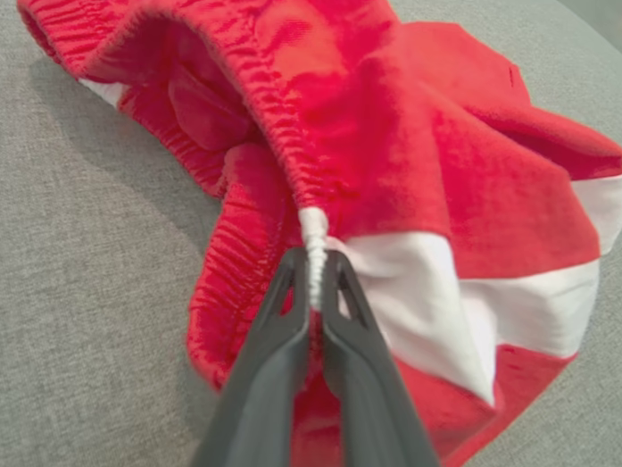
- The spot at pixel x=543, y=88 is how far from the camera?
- 31.1cm
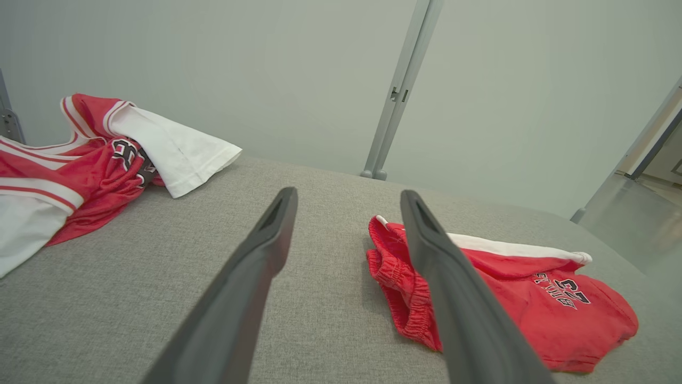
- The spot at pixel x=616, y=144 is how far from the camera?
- 88.7cm
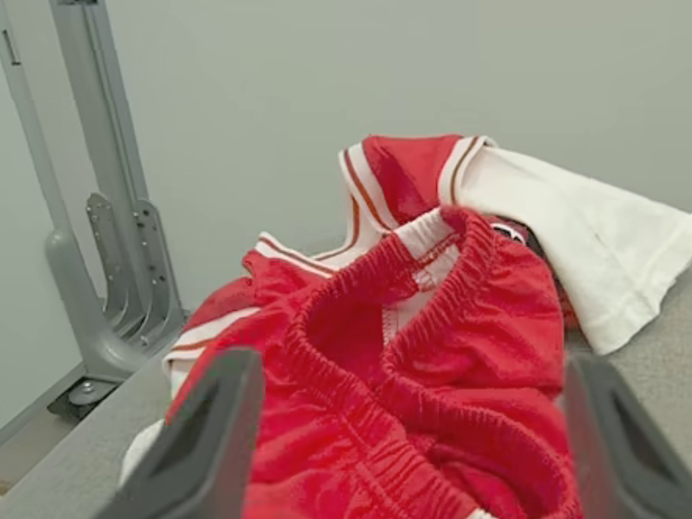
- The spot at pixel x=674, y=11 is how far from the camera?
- 66.6cm
